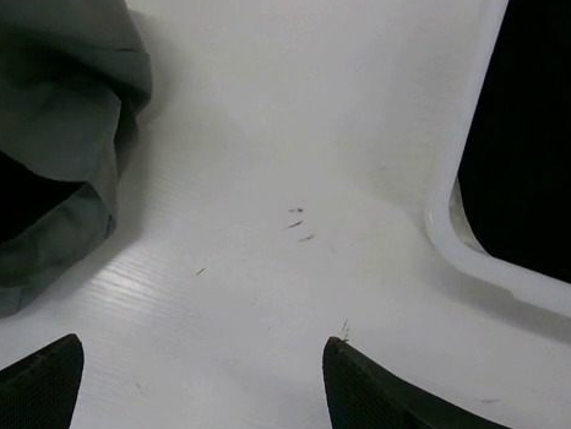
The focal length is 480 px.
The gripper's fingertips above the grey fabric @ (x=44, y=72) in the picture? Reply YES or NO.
NO
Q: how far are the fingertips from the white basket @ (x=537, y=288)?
216 millimetres
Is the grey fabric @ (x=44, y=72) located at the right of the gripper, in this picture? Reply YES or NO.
NO
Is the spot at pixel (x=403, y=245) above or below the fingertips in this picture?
above
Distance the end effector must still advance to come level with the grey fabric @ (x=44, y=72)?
221 millimetres
